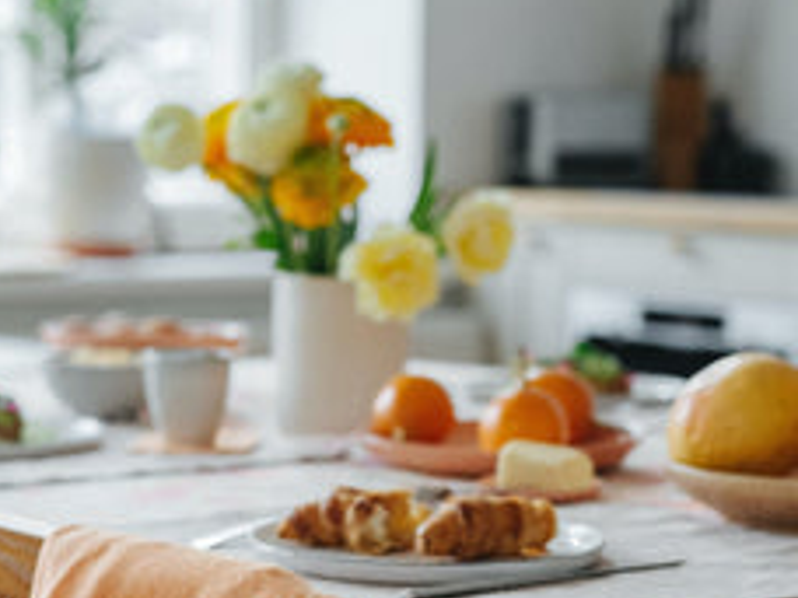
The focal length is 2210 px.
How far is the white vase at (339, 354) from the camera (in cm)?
225.6
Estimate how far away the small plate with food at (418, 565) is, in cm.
152.4
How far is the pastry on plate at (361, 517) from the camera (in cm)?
154.6
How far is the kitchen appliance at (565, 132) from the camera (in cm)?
490.2
